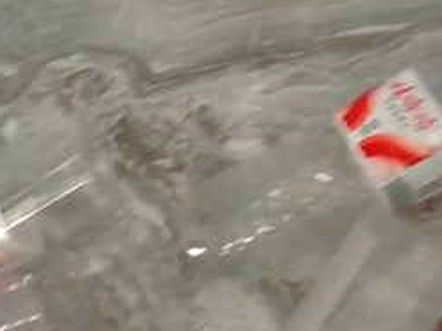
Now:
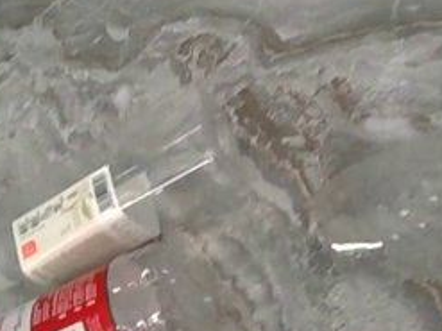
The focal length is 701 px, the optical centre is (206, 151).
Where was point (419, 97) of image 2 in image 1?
[272, 120]
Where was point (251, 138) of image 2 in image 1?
[127, 162]
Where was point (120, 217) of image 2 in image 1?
[5, 237]
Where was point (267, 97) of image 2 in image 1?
[142, 124]
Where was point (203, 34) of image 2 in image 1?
[85, 69]
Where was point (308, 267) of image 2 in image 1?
[178, 274]
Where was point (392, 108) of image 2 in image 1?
[250, 130]
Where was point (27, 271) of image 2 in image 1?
out of view
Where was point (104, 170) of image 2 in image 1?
out of view
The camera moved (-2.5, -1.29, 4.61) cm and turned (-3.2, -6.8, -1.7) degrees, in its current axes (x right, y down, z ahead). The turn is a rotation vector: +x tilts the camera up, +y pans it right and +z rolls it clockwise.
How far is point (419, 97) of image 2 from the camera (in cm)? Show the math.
Match in image 1: (272, 120)
Lens distortion: small
Corrected for the turn = (272, 120) rotated by (3.2, 6.8, 1.7) degrees = (359, 83)
Shift in x = 359 - 419 = -60 px
Pixels from centre = 359 - 206 = 153 px
Depth = (focal length * move right - pixels from centre * move ahead) / shift = (701 * (-2.5) - 153 * 4.61) / (-60) = (-1752.5 - 705.33) / (-60) = -2457.83 / (-60) = 41.0 cm
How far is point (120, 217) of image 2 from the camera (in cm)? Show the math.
Match in image 1: (5, 237)
Lens distortion: small
Corrected for the turn = (5, 237) rotated by (3.2, 6.8, 1.7) degrees = (91, 191)
Shift in x = 91 - 120 = -29 px
Pixels from centre = 91 - 206 = -115 px
Depth = (focal length * move right - pixels from centre * move ahead) / shift = (701 * (-2.5) - (-115) * 4.61) / (-29) = (-1752.5 - (-530.15)) / (-29) = -1222.35 / (-29) = 42.1 cm
